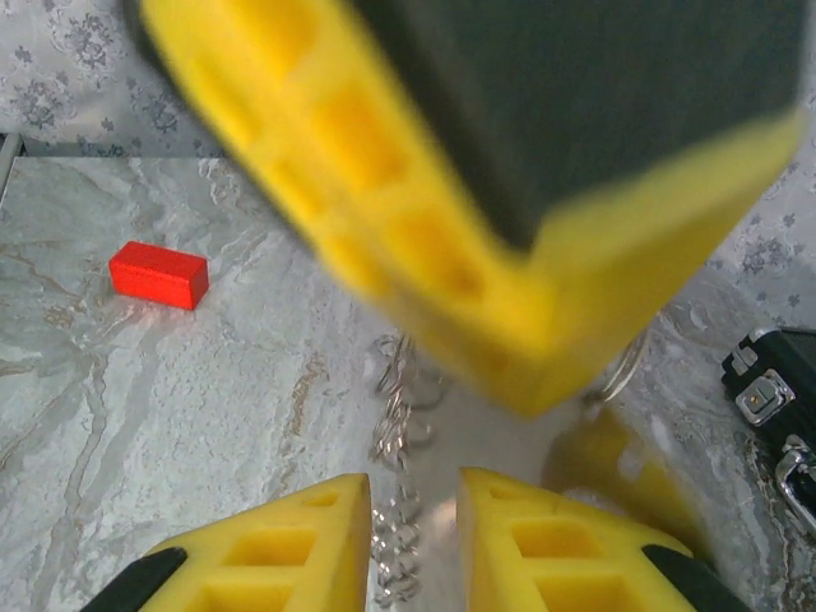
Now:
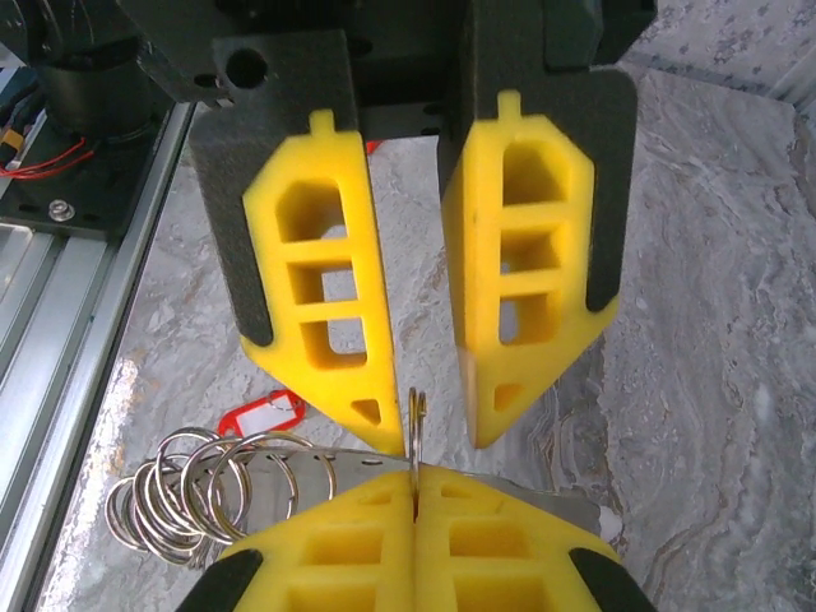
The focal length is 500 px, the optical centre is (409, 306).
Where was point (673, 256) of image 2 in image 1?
hidden
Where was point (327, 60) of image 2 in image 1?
moved
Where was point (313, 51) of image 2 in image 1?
moved
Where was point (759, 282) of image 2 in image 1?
hidden
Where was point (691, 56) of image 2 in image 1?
hidden
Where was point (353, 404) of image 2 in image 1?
moved
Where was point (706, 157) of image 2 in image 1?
hidden
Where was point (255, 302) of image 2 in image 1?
moved
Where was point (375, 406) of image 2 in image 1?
moved
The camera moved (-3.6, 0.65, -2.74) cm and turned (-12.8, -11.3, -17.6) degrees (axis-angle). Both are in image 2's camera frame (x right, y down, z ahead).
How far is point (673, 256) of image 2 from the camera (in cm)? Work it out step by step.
In image 1: hidden, so can't triangulate
Estimated depth ≈ 43.7 cm
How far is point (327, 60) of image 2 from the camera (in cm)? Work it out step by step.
In image 1: it moved, so can't triangulate
Estimated depth ≈ 7.6 cm
